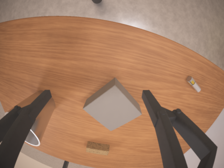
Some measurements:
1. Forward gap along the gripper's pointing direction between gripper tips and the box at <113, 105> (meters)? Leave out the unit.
0.053
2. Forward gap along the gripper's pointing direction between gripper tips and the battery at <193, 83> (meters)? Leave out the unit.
0.064
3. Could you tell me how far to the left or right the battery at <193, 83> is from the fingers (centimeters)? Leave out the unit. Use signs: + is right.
19.2
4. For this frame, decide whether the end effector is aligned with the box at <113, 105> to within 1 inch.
no
